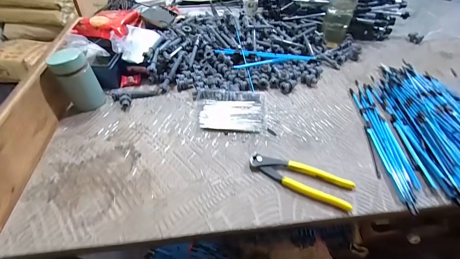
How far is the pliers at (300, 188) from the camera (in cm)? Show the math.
Edge pixels: (249, 164), (350, 204)
Real span across the line of sight ≈ 18.0 cm
Span in the image = sqrt((350 - 249)^2 + (204 - 164)^2) = 109 px
Focal length ≈ 230 px
Depth = focal length * real span / span in the image = 230 * 18.0 / 109 = 38.0 cm
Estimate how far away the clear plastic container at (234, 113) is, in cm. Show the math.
Edge pixels: (198, 108), (264, 113)
Real span across the line of sight ≈ 13.9 cm
Span in the image = sqrt((264 - 198)^2 + (113 - 108)^2) = 66 px
Depth = focal length * real span / span in the image = 230 * 13.9 / 66 = 48.4 cm
